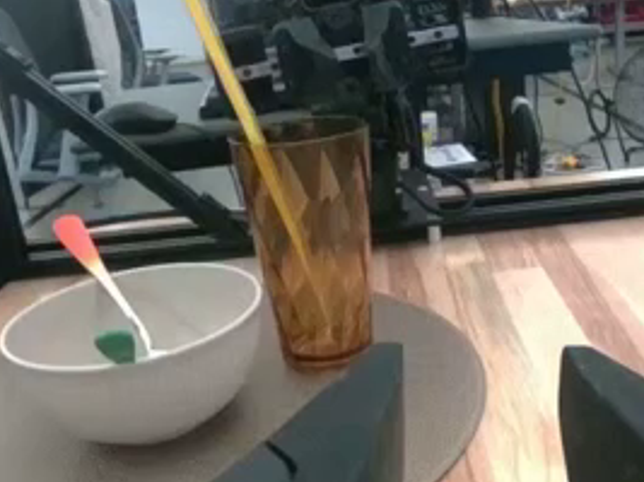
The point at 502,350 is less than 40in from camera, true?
yes
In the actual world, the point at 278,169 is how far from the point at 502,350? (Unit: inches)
That's roughly 7.8in.
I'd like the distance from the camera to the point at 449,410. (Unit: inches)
Close to 18.5in.
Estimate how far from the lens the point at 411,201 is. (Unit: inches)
Depth: 31.2in.
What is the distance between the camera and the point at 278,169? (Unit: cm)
About 50.2cm from the camera.
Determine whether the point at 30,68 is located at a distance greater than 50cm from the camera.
yes
